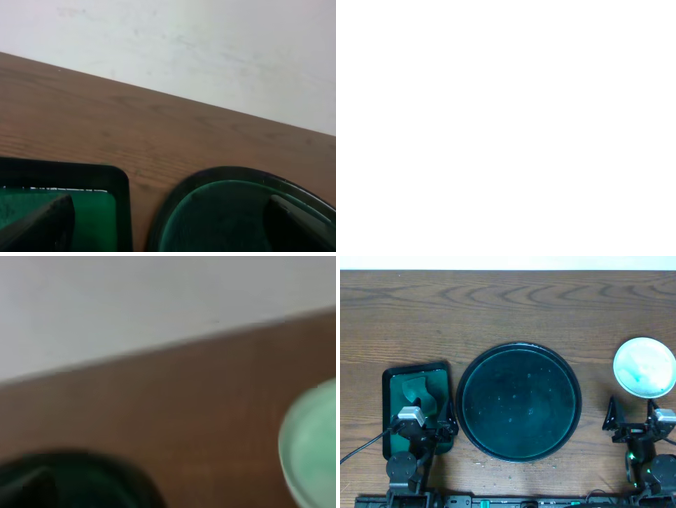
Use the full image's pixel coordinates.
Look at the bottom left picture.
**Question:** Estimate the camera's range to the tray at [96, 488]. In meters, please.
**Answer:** Roughly 0.363 meters.

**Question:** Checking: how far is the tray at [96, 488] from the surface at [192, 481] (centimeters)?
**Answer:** Roughly 10.4 centimeters.

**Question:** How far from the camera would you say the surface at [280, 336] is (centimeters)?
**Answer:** Roughly 52.4 centimeters.

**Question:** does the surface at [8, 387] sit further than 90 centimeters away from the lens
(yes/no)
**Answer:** No.

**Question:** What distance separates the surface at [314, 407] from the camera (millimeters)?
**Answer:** Roughly 319 millimeters.

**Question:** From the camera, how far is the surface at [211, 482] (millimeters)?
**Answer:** Roughly 320 millimeters.

